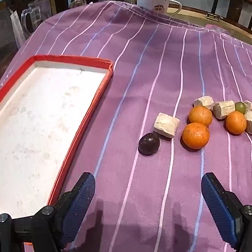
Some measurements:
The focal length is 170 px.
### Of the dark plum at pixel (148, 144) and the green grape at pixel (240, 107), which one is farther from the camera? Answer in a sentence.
The green grape is deeper.

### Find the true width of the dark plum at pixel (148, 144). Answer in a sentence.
I'd estimate 1.0in.

